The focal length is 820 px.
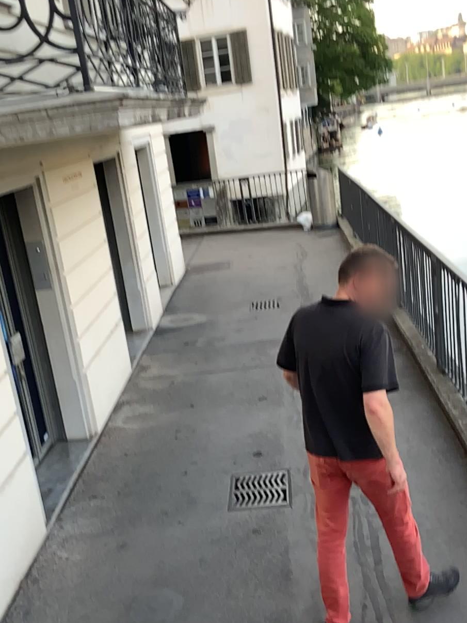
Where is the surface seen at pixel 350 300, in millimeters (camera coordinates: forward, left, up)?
(3442, -485, 44)

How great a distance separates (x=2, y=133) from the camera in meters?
4.47

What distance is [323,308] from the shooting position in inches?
137

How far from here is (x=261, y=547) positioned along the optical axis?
475 centimetres

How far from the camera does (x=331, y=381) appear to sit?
3.40m

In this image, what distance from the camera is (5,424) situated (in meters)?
4.86

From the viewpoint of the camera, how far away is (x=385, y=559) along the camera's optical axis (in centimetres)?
418

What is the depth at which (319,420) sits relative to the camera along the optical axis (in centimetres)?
351

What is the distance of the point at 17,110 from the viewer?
439 cm

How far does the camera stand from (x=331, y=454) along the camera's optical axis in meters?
3.52
